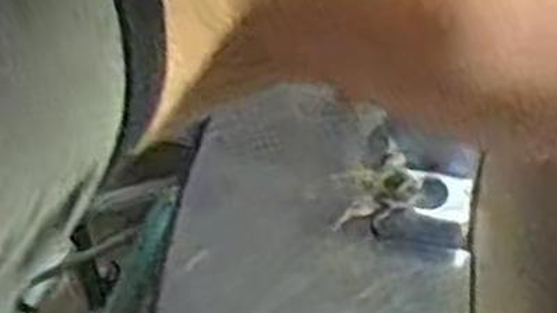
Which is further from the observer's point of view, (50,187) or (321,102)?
(321,102)

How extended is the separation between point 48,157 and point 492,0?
0.353 feet

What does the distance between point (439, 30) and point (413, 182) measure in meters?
0.177

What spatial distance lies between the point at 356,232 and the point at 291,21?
0.597 ft

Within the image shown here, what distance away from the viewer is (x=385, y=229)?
1.433ft

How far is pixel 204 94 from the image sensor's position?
29.4 cm

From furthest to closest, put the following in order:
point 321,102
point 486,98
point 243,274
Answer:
1. point 321,102
2. point 243,274
3. point 486,98

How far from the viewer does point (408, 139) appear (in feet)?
1.411

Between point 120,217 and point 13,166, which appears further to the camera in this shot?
point 120,217

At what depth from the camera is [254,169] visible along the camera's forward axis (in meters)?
0.459

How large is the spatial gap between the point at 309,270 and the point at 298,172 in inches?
1.84

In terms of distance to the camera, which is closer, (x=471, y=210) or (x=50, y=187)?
(x=50, y=187)

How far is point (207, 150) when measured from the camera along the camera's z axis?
0.462 m

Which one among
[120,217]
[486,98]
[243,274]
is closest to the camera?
[486,98]

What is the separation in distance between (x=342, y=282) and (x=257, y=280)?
0.108 feet

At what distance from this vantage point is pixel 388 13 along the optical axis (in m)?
0.265

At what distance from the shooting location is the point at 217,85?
290mm

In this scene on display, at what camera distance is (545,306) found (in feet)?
1.348

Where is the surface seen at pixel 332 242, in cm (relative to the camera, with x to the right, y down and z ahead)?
(2.1, 3.4, 44.1)

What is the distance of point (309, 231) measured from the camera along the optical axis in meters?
0.444

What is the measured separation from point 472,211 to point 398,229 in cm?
3.0

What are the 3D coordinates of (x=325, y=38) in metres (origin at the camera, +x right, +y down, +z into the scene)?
(0.012, -0.029, 0.274)

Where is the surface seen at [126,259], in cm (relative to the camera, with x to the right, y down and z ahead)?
(-10.5, 7.1, 78.8)
